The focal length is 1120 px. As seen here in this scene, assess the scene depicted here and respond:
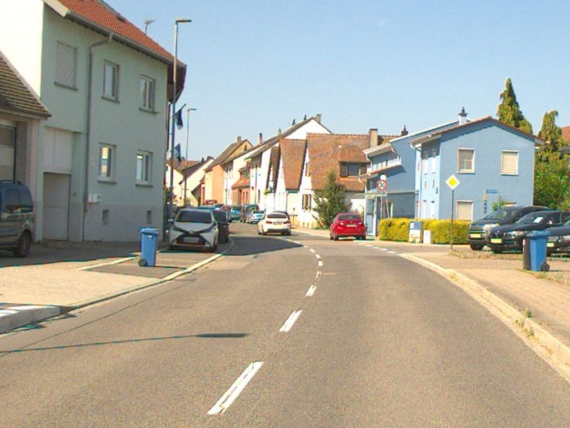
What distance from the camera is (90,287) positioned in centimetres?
2187

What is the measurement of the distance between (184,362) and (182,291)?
10653mm

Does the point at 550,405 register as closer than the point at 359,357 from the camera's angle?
Yes

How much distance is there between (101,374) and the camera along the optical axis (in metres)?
10.8

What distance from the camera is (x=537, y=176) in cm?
7051

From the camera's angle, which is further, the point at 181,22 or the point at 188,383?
the point at 181,22

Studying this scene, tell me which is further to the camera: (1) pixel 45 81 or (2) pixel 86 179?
(2) pixel 86 179

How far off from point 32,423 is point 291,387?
2294 mm

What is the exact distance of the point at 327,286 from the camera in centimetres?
2246

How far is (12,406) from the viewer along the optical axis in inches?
364

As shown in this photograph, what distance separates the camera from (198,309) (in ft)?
58.1

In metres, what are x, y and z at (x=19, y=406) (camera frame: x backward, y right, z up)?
(-9.01, -2.03, -1.42)

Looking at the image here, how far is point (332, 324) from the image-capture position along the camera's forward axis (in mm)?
15189

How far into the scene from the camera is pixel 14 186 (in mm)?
29255

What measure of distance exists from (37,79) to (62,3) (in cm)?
309

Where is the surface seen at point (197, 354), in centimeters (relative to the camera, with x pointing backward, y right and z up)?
(-1218, -92, -143)

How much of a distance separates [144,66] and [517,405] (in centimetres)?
3814

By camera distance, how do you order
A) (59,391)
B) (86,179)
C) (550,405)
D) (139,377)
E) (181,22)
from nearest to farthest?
(550,405) < (59,391) < (139,377) < (86,179) < (181,22)

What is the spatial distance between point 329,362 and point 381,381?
138 centimetres

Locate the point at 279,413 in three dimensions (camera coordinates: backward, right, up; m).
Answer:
(-8.51, -0.04, -1.44)

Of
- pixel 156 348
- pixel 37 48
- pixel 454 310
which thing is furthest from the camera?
pixel 37 48

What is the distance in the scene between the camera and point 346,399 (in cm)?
914

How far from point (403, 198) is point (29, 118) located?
4047cm
